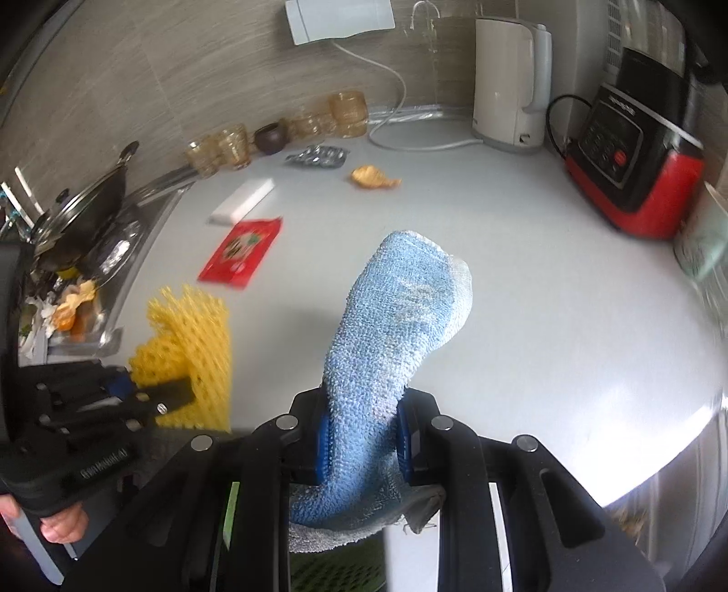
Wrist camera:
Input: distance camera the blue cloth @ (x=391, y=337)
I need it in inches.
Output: 4.5
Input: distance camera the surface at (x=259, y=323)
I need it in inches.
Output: 11.0
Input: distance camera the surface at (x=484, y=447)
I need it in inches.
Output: 2.7
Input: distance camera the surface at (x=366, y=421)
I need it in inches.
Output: 3.6
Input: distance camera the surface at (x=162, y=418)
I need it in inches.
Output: 4.4
